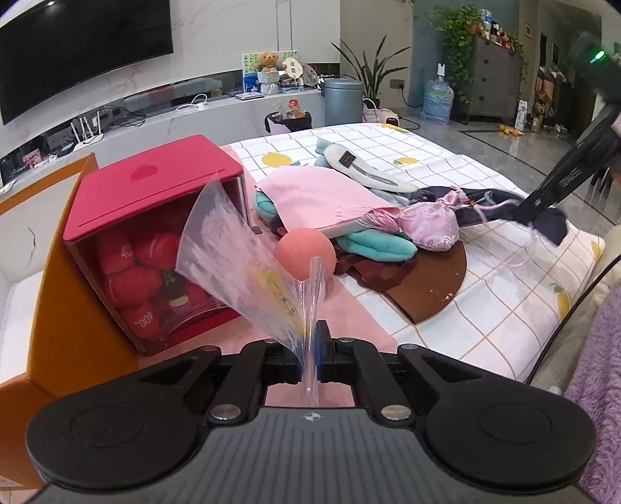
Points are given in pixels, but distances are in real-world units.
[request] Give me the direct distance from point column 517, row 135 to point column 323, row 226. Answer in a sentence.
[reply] The estimated distance from point column 323, row 226 to point column 517, row 135 is 3.3m.
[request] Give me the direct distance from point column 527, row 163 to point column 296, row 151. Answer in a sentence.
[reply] The estimated distance from point column 296, row 151 to point column 527, row 163 is 2.1m.
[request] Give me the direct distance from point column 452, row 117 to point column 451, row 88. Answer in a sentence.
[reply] The estimated distance from point column 451, row 88 to point column 452, row 117 is 0.3m.
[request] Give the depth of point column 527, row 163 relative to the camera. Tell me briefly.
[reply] The camera is separated from point column 527, row 163 by 1.6m.
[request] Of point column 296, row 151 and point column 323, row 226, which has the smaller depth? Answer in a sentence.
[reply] The nearer to the camera, of point column 296, row 151 and point column 323, row 226, is point column 323, row 226.
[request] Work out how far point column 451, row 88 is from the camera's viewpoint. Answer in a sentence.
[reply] Looking through the camera, point column 451, row 88 is about 2.1m away.
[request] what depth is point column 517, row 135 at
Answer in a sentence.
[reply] The estimated depth of point column 517, row 135 from the camera is 2.3m.
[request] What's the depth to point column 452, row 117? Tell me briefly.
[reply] Measured from the camera, point column 452, row 117 is 2.3m away.
